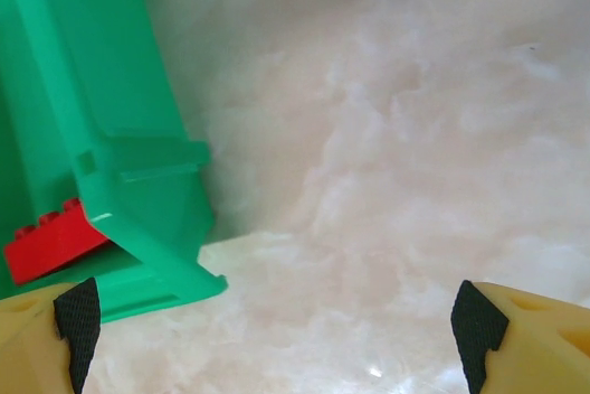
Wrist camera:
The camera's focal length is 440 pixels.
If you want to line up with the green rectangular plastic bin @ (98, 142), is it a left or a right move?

Left.

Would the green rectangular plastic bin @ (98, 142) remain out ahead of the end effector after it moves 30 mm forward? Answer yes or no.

Yes.

